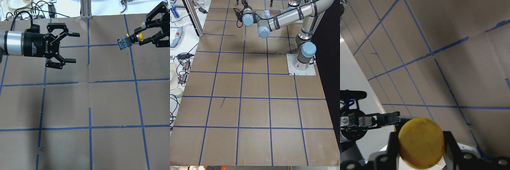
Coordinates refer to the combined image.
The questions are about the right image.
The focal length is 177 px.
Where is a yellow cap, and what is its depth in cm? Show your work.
Pixel: (421, 142)
Opposite edges: (399, 145), (444, 141)
Apparent span = sqrt((444 - 399)^2 + (145 - 141)^2) = 45 px
Actual span: about 3.6 cm
Distance from the camera = focal length * actual span / apparent span = 177 * 3.6 / 45 = 14.2 cm
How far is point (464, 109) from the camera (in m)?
0.684
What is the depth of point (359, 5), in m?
0.939
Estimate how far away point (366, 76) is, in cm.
145.6
